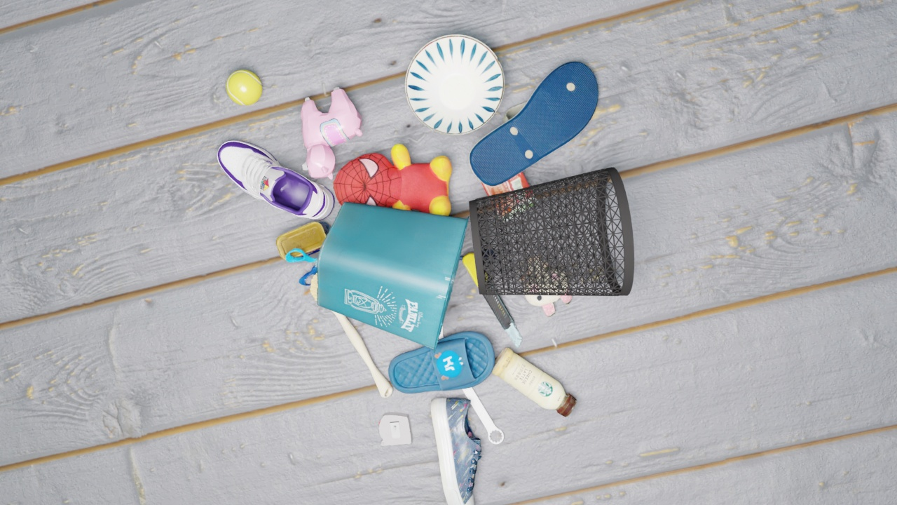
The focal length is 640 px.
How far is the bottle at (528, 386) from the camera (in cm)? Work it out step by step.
Edges: (497, 358), (572, 408)
Real span parallel to the image plane ~ 16.7 cm
Span in pixels = sqrt((572 - 497)**2 + (408 - 358)**2) = 90 px
Depth = focal length * real span / span in pixels = 640 * 16.7 / 90 = 118.8 cm
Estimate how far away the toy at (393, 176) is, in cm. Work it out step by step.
Edges: (336, 173), (448, 186)
Real span parallel to the image plane ~ 20.6 cm
Span in pixels = sqrt((448 - 336)**2 + (186 - 173)**2) = 113 px
Depth = focal length * real span / span in pixels = 640 * 20.6 / 113 = 116.7 cm
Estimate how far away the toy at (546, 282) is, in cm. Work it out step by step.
Edges: (547, 263), (547, 316)
Real span parallel to the image plane ~ 9.8 cm
Span in pixels = 316 - 263 = 53 px
Depth = focal length * real span / span in pixels = 640 * 9.8 / 53 = 118.3 cm
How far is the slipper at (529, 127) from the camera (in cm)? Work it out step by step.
Edges: (481, 182), (594, 73)
Real span parallel to the image plane ~ 28.3 cm
Span in pixels = sqrt((594 - 481)**2 + (182 - 73)**2) = 157 px
Depth = focal length * real span / span in pixels = 640 * 28.3 / 157 = 115.4 cm
